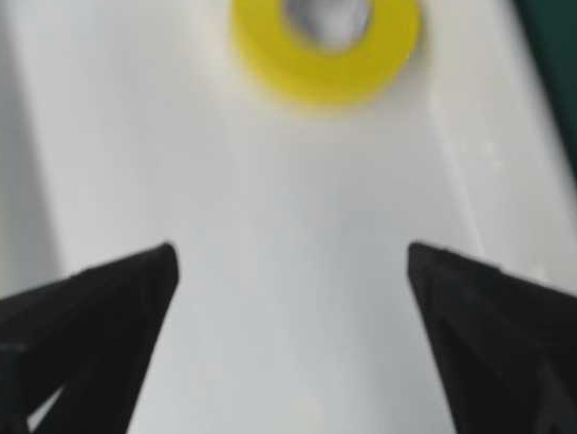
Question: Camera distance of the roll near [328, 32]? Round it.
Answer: 28 centimeters

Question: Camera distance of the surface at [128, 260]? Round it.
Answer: 13 centimeters

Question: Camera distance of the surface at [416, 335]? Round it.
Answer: 26 centimeters

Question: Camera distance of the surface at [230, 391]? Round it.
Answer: 25 centimeters

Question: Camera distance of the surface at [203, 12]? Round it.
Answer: 28 centimeters

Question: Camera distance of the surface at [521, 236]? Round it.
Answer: 25 centimeters

